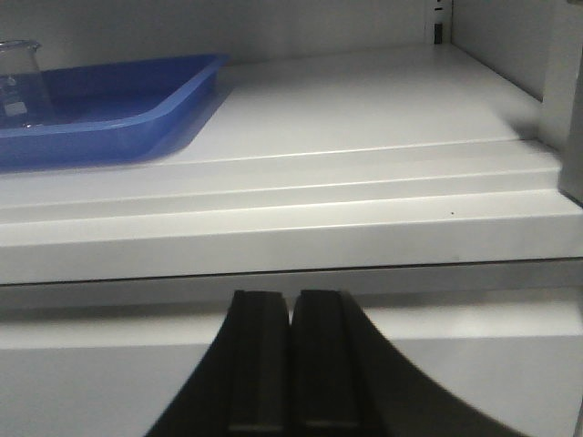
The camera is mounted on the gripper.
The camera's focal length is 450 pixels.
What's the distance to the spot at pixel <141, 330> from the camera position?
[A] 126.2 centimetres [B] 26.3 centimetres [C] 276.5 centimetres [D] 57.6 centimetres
[B] 26.3 centimetres
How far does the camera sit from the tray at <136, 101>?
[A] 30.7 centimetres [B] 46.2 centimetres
[B] 46.2 centimetres
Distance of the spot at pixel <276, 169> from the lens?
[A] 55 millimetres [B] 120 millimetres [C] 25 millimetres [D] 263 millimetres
[D] 263 millimetres
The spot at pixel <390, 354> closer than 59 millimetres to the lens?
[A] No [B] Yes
[A] No
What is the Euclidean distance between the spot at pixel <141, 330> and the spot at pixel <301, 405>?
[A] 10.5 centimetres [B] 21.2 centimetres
[B] 21.2 centimetres
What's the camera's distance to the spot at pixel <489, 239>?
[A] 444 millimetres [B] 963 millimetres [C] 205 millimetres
[C] 205 millimetres
